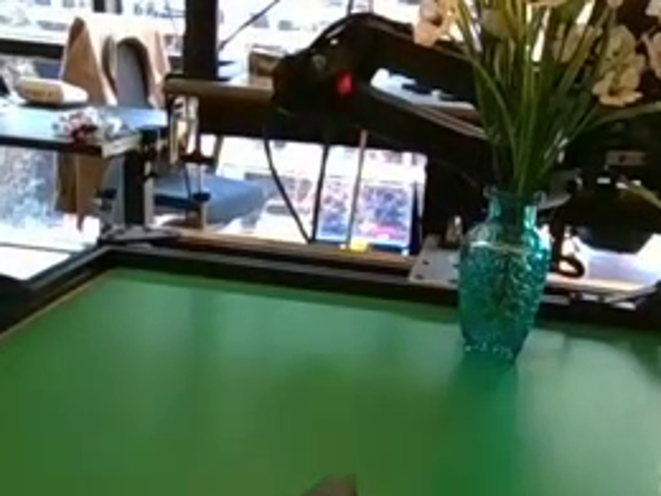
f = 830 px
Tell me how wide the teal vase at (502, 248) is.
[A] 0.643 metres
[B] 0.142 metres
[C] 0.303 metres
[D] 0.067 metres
D

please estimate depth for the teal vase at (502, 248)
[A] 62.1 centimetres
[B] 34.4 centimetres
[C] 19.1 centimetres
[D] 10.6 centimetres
A

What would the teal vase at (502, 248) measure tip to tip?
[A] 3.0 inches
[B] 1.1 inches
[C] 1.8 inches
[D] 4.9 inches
D

